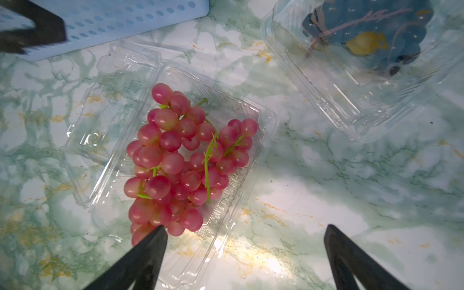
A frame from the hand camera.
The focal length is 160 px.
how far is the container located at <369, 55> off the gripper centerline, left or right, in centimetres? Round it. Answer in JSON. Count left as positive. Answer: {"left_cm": -15}
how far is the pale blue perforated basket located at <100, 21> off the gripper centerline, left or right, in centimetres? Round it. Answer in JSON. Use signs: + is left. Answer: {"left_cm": 19}
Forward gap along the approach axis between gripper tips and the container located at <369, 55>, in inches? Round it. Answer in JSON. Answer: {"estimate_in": 6}
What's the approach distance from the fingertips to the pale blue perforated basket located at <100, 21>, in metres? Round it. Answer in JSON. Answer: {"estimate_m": 0.20}
